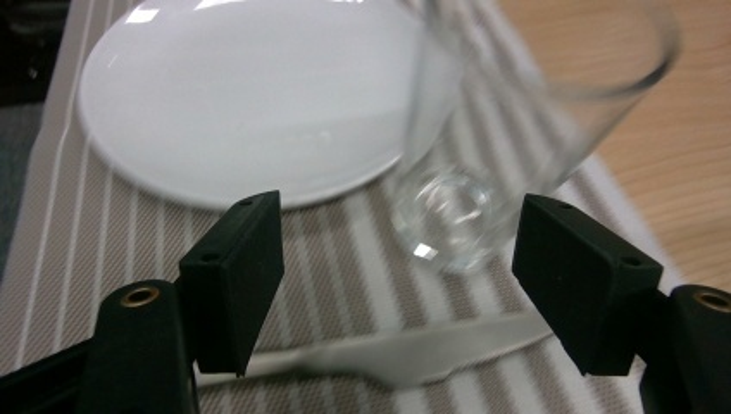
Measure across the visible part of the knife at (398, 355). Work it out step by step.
Physical span ≈ 2.0 cm
Endpoints: (395, 334), (403, 386)
Span in pixels = √((403 − 395)² + (386 − 334)²) = 53 px
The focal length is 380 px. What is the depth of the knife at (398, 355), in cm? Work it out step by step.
Distance = focal length × physical span / span in pixels = 380 × 2.0 / 53 = 14.3 cm
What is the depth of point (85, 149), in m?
0.20
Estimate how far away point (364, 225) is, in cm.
18.5
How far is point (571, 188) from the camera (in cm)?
20.6
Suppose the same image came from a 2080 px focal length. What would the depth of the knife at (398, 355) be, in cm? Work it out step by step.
Distance = focal length × physical span / span in pixels = 2080 × 2.0 / 53 = 78.5 cm
